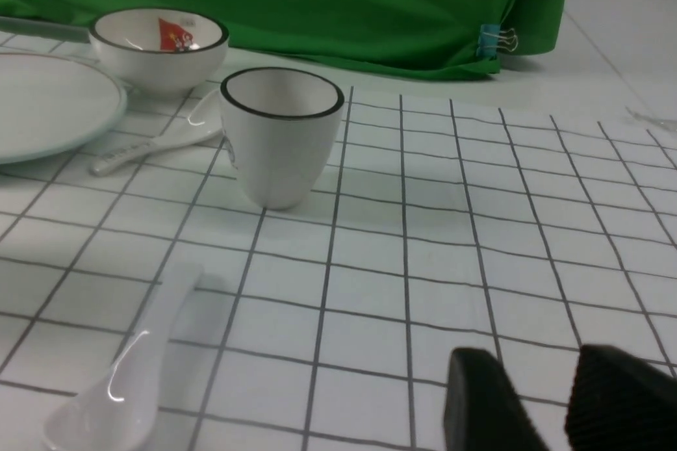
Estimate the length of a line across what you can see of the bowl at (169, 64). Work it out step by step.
Physical span ≈ 10.6 cm
Edges: (95, 52), (226, 52)
Span in pixels = 226 - 95 = 131 px
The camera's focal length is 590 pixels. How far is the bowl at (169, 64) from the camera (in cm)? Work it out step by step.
Distance = focal length * physical span / span in pixels = 590 * 10.6 / 131 = 47.7 cm
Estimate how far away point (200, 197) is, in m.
0.408
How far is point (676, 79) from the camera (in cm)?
71.4
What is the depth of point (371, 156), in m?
0.482
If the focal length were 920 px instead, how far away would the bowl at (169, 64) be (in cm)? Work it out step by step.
Distance = focal length * physical span / span in pixels = 920 * 10.6 / 131 = 74.4 cm
